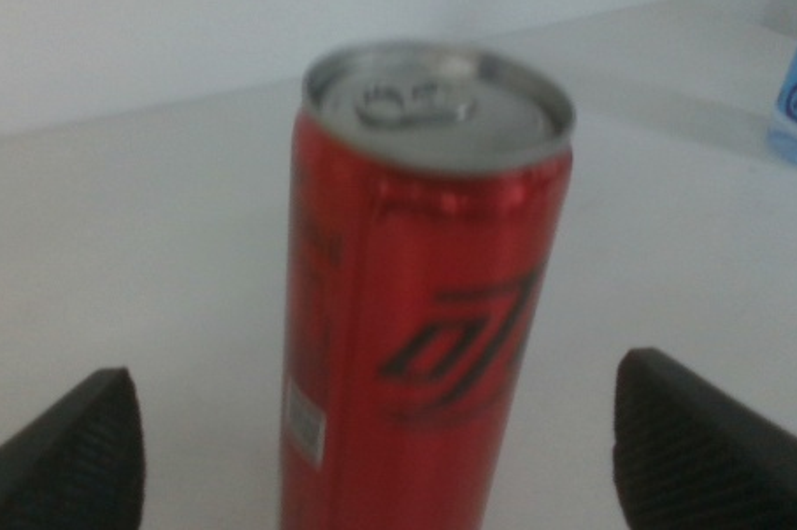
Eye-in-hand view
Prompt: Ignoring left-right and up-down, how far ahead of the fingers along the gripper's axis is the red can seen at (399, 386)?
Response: The gripper's remaining advance to be level with the red can seen at (399, 386) is 5.8 cm.

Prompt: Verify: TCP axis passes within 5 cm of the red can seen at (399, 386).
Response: yes

